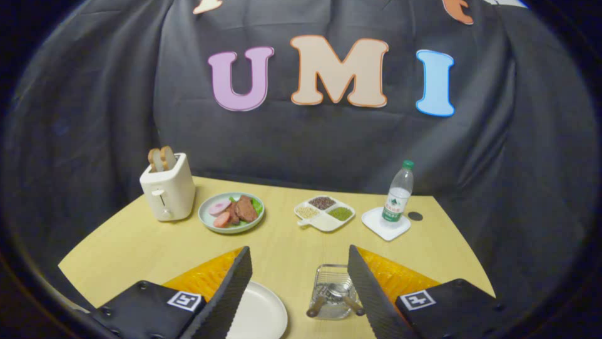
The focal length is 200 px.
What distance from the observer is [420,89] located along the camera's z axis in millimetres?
567

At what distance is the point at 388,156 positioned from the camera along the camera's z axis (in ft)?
2.302

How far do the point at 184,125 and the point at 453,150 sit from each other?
3.712ft

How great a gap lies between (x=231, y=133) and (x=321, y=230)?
21.50 inches

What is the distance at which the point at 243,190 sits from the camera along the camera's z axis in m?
0.748

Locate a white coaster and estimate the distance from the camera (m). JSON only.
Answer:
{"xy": [385, 224], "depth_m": 0.537}

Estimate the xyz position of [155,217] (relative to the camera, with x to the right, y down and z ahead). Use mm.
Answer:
(-463, 172, 516)

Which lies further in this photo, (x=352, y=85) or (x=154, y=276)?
(x=352, y=85)

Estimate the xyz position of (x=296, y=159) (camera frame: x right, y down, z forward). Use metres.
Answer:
(-0.016, -0.044, 0.780)

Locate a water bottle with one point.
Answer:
(398, 193)

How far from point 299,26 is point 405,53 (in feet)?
1.247

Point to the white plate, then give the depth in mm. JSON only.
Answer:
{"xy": [261, 318], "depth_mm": 274}

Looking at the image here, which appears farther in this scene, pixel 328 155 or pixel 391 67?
pixel 328 155

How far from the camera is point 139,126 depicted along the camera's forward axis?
0.756m

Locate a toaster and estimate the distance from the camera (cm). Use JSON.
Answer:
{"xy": [168, 190], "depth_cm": 49.3}

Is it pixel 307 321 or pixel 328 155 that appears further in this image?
pixel 328 155

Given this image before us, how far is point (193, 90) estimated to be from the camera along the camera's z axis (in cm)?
71.8

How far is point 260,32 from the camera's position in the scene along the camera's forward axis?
57.5 centimetres

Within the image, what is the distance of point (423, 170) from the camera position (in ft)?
2.265

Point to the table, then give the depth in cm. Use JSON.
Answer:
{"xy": [283, 243], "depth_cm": 49.5}

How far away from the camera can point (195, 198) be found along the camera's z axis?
0.674 metres

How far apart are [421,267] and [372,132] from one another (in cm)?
51.6

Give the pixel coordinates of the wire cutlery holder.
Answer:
[333, 299]
